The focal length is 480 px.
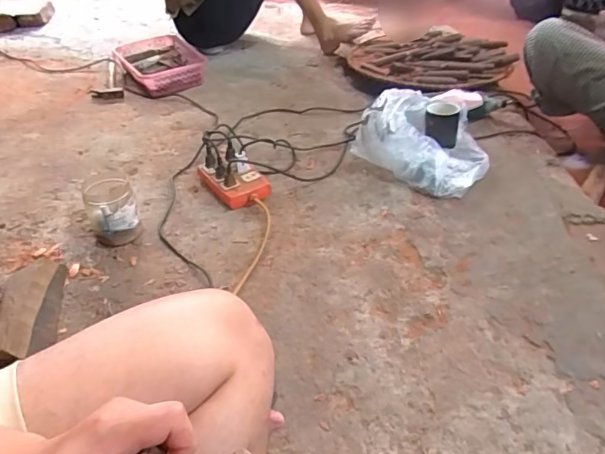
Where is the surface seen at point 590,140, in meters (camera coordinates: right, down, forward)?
(0.775, -0.233, 1.299)

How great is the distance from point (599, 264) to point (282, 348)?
56.4cm

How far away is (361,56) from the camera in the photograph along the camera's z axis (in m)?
1.519

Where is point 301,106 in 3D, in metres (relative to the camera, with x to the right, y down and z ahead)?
(-0.003, -0.351, 1.408)

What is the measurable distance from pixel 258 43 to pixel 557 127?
1.046m

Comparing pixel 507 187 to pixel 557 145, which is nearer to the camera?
pixel 507 187

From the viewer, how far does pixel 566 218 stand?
36.62 inches

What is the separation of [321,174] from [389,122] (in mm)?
198

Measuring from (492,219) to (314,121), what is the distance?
58.0 centimetres

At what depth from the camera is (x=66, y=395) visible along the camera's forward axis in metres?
0.414

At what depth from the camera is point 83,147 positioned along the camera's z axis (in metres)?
1.233

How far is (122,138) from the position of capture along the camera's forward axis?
1.283 m

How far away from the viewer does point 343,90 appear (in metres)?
1.463

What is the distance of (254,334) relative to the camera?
51.0cm

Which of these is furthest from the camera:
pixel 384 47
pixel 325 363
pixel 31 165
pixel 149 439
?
pixel 384 47

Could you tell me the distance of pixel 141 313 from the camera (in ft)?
1.599

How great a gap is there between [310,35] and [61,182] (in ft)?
3.698

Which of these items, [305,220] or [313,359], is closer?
[313,359]

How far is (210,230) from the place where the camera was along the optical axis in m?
0.984

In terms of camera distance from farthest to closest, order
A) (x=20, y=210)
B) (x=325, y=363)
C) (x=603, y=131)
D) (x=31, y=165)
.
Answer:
(x=603, y=131), (x=31, y=165), (x=20, y=210), (x=325, y=363)

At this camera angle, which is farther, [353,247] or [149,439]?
[353,247]

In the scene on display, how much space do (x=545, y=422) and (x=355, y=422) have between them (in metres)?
0.255

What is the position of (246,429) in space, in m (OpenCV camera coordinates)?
(-0.052, 0.191, 0.453)
